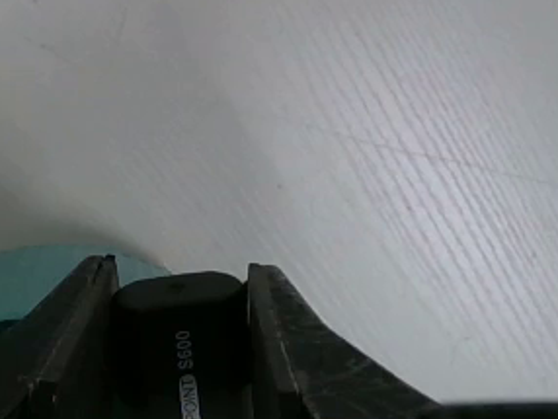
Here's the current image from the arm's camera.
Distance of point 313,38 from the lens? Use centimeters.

Maybe 27.4 cm.

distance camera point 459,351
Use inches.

Estimated at 12.3 in.

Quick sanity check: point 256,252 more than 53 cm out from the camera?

No

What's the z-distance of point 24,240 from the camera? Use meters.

It's about 0.267 m away.

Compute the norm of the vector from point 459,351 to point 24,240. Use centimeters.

The distance is about 17.5 cm.

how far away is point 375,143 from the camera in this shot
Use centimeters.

It's 28.8 cm away.

